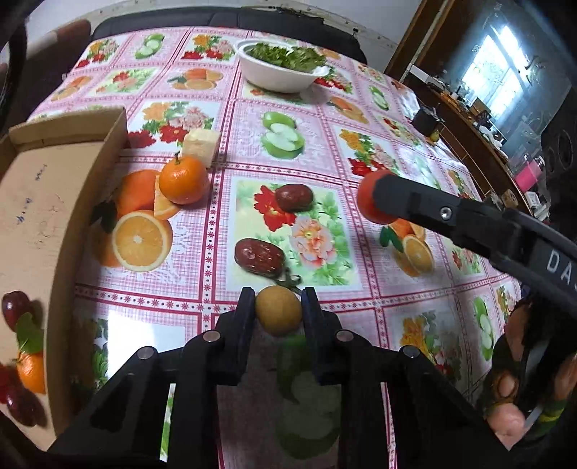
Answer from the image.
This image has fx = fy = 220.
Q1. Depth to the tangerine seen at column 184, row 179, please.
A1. 0.14 m.

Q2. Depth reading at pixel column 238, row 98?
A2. 0.25 m.

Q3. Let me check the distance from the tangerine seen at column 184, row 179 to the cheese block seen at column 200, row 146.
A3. 0.04 m.

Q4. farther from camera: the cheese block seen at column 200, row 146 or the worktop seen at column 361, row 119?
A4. The worktop.

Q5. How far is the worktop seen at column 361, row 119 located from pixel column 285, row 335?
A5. 0.34 m.

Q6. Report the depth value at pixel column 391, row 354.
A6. 0.07 m.

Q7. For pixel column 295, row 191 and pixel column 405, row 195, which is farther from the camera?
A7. Pixel column 295, row 191.

